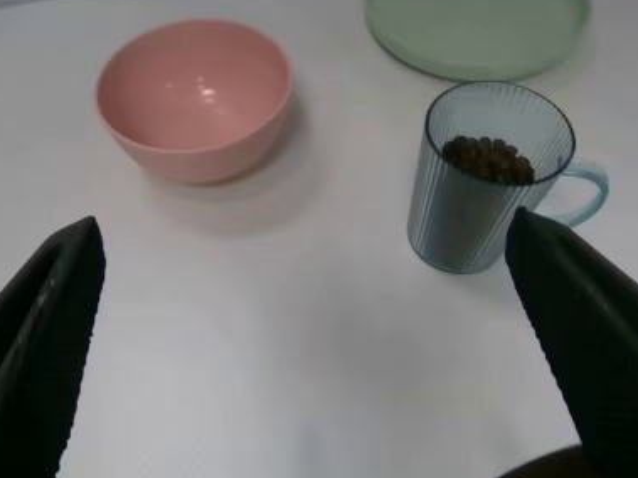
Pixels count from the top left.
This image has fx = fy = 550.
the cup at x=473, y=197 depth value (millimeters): 323
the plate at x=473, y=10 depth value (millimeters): 552
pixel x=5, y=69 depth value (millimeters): 503
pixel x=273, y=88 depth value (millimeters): 432
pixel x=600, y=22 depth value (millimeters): 557
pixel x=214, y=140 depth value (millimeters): 449
